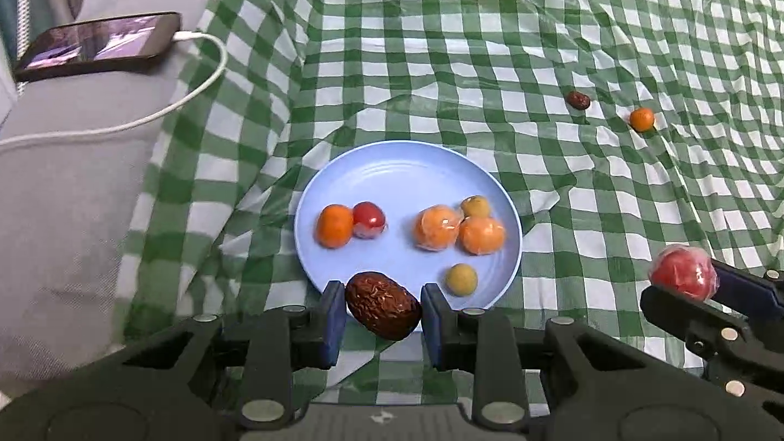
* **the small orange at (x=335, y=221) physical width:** 1.2 inches.
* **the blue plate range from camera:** 15.9 inches.
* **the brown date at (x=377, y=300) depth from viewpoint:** 5.4 inches.
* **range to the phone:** 10.7 inches.
